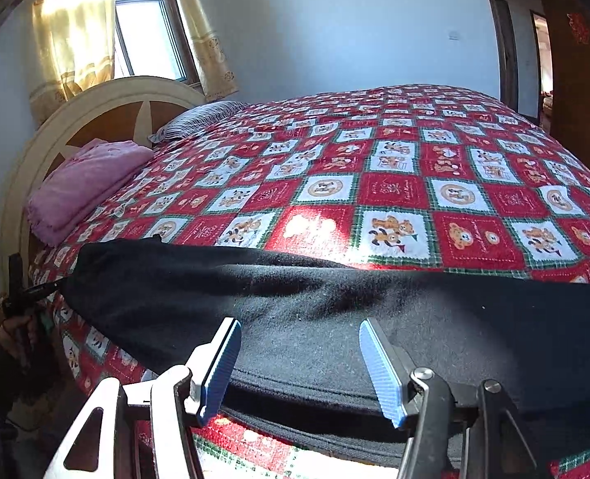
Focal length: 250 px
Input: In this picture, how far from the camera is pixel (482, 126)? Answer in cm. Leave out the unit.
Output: 49.6
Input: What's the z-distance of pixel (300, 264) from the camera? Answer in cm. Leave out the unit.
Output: 23.5
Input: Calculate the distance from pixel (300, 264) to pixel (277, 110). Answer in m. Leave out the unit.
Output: 1.079
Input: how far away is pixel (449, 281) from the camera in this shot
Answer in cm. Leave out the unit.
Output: 15.9
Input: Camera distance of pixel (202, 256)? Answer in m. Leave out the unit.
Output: 0.283
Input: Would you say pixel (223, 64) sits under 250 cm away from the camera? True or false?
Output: true
